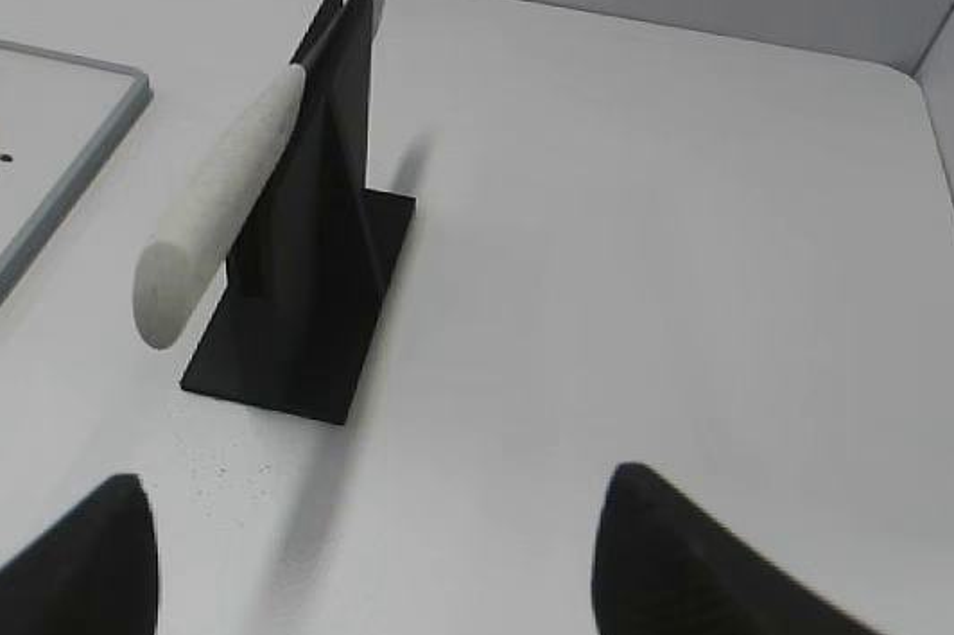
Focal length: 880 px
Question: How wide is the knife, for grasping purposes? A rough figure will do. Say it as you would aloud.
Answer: Two centimetres

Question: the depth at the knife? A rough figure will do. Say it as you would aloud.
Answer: Twenty-six centimetres

